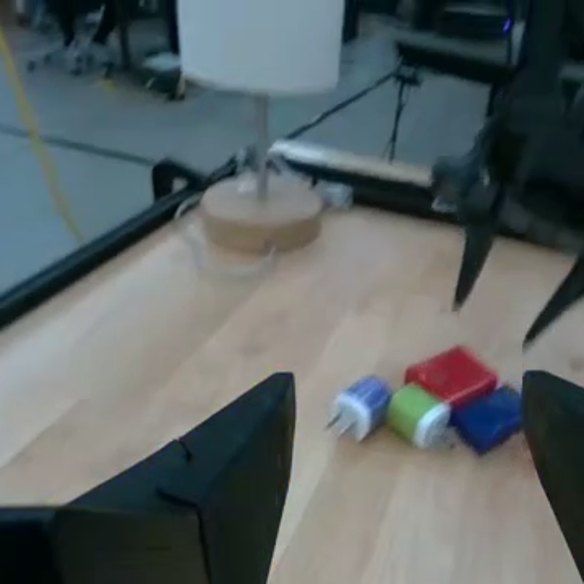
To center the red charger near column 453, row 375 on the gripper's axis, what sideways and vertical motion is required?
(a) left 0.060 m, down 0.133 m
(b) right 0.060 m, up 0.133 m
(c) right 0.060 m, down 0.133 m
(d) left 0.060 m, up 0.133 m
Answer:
c
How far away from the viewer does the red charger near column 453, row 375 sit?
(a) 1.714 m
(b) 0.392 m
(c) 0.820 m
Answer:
b
